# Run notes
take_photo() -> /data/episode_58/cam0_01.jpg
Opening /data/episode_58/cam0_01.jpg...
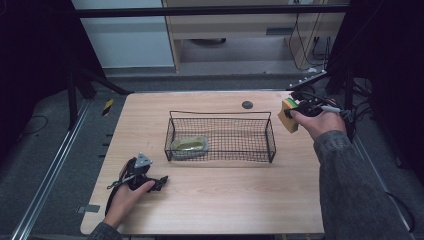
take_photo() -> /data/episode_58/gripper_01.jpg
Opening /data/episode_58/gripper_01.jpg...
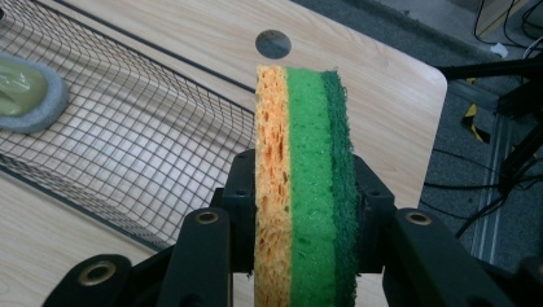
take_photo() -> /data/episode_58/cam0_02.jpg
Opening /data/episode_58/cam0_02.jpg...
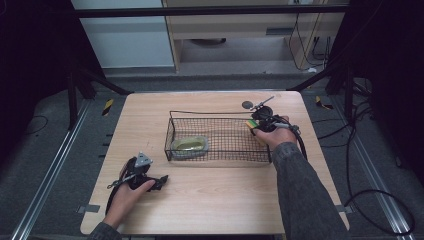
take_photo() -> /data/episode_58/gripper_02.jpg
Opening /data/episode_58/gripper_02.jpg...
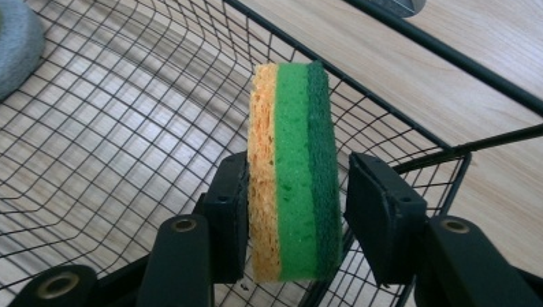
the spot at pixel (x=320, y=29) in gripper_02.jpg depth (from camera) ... 0.220 metres
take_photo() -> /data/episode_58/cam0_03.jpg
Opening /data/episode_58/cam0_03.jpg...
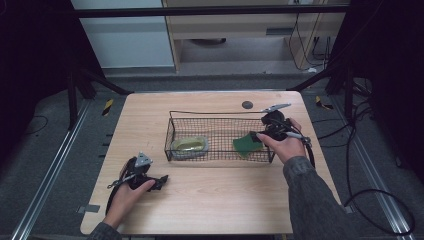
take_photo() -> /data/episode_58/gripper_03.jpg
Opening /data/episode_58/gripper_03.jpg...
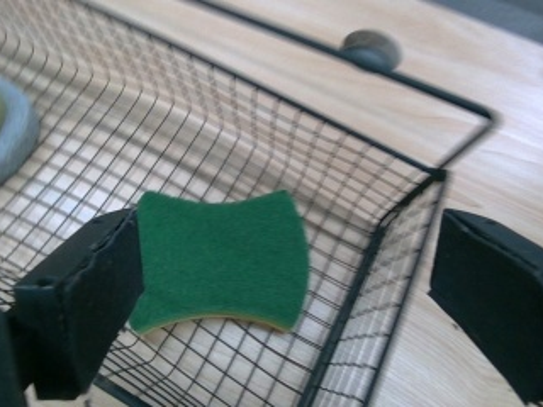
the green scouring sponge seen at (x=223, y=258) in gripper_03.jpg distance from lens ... 0.208 metres
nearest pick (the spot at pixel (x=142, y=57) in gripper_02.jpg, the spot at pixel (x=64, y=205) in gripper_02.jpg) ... the spot at pixel (x=64, y=205) in gripper_02.jpg
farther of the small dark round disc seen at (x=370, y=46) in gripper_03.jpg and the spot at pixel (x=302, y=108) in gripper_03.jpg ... the small dark round disc seen at (x=370, y=46) in gripper_03.jpg
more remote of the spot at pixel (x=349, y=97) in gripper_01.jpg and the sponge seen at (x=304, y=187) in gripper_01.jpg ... the spot at pixel (x=349, y=97) in gripper_01.jpg
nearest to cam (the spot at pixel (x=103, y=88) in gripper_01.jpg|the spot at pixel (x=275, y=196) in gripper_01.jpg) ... the spot at pixel (x=275, y=196) in gripper_01.jpg
